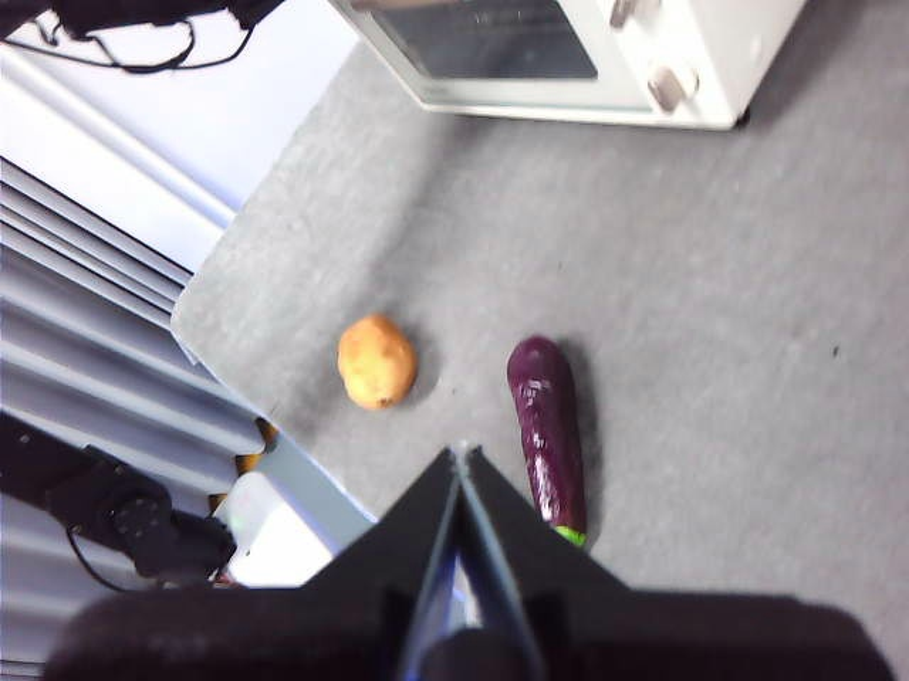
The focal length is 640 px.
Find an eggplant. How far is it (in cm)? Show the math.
Location: (547, 433)
Endpoints: (523, 448), (580, 436)
Size in pixels = sqrt((580 - 523)**2 + (448 - 436)**2) = 58 px
True size ~ 4.0 cm
Distance = focal length * true size / size in pixels = 640 * 4.0 / 58 = 44.1 cm
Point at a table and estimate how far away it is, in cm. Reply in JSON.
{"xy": [710, 312], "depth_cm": 43.0}
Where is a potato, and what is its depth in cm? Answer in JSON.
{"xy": [377, 361], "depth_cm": 52.3}
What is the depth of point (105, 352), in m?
1.527
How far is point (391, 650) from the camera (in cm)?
6.4
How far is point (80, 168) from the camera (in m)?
1.311
